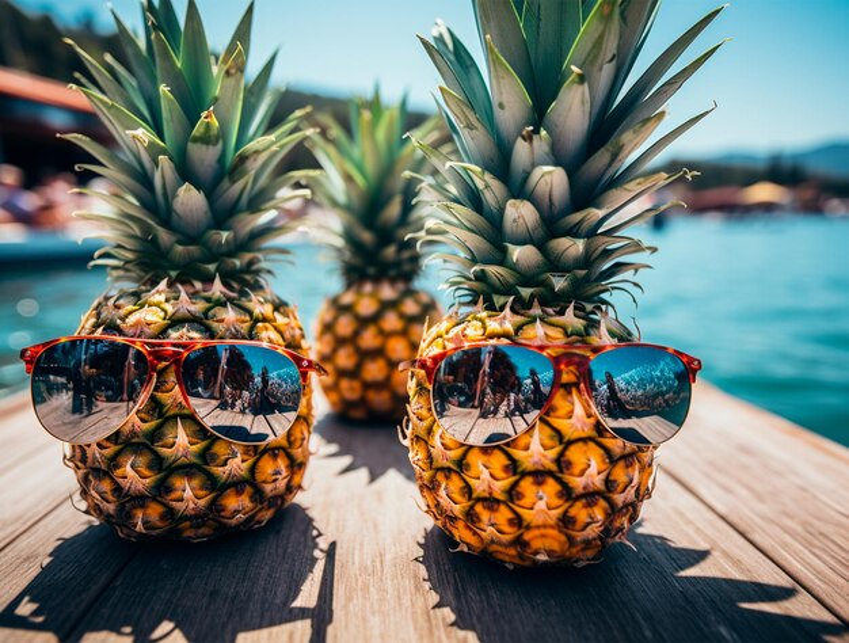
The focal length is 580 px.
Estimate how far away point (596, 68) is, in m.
0.26
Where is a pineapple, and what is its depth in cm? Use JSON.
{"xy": [370, 259], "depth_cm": 52.4}
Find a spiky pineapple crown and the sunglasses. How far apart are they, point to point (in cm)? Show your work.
Spiky pineapple crown: pixel (372, 189), depth ≈ 51.1 cm
Sunglasses: pixel (202, 379), depth ≈ 27.8 cm
Difference across the image ≈ 15.7 cm
Depth difference = 51.1 - 27.8 = 23.3 cm
Distance = sqrt(difference across the image^2 + depth difference^2) = sqrt(15.7^2 + 23.3^2) = 28.1 cm
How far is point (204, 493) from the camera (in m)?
0.28
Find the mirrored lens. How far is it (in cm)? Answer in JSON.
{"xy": [491, 392], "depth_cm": 26.5}
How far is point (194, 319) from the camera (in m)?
0.30
